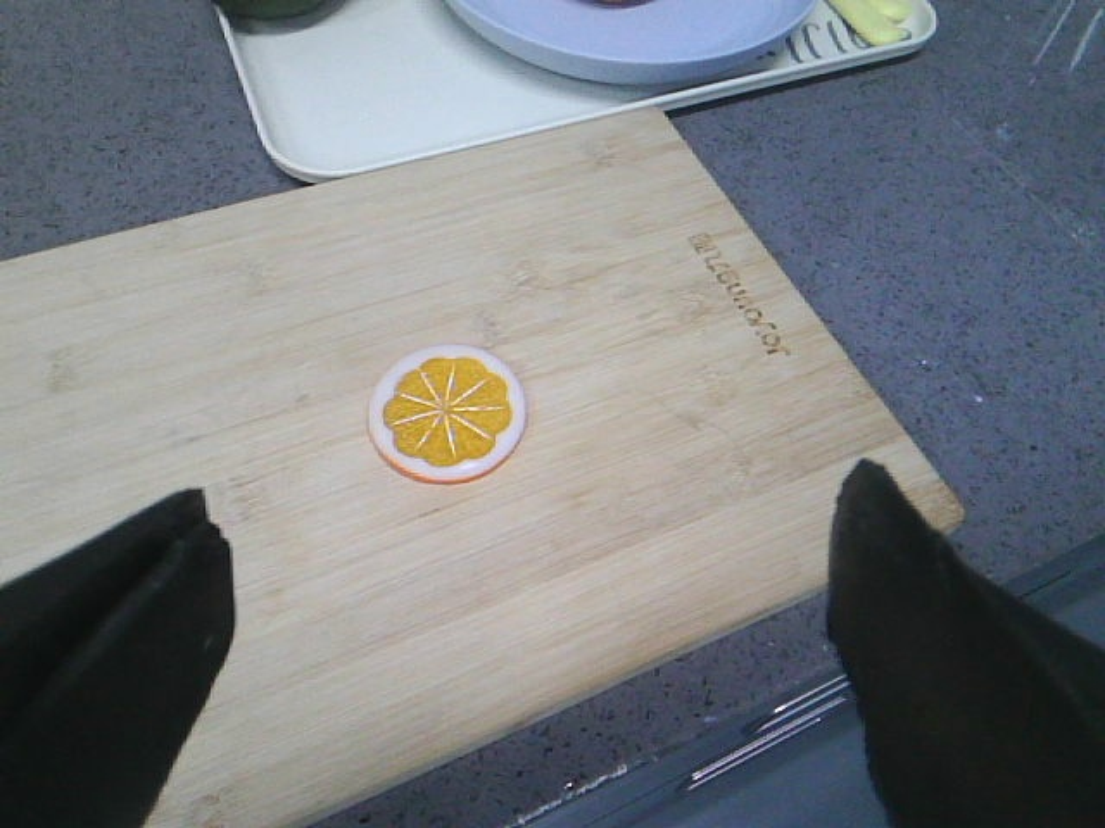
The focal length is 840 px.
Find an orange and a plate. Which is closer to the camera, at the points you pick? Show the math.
Orange: at (446, 409), depth ~ 30.9 cm
Plate: at (631, 42), depth ~ 46.9 cm
Compare the depths: 30.9 < 46.9
Answer: orange
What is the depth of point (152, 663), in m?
0.08
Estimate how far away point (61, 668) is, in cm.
7.1
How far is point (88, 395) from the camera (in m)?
0.30
